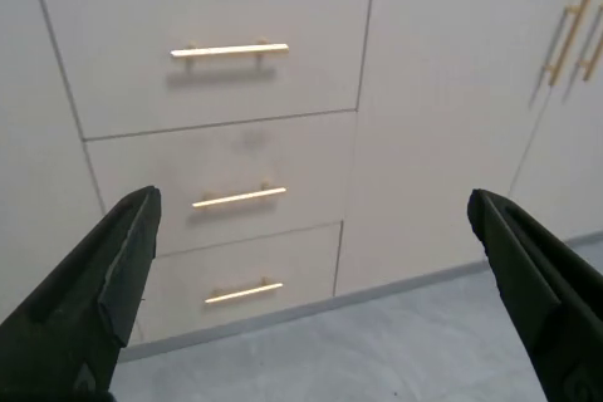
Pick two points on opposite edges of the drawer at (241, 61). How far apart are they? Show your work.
True size ≈ 38.0 cm
Edge pixels: (63, 61), (359, 61)
Size in pixels = 359 - 63 = 296 px
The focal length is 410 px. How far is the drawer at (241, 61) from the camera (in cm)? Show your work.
Depth = focal length · true size / size in pixels = 410 · 38.0 / 296 = 52.6 cm
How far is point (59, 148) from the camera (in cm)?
52.1
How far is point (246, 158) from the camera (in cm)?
61.4
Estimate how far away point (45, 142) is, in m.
0.51
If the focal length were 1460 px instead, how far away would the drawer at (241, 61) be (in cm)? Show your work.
Depth = focal length · true size / size in pixels = 1460 · 38.0 / 296 = 187.4 cm
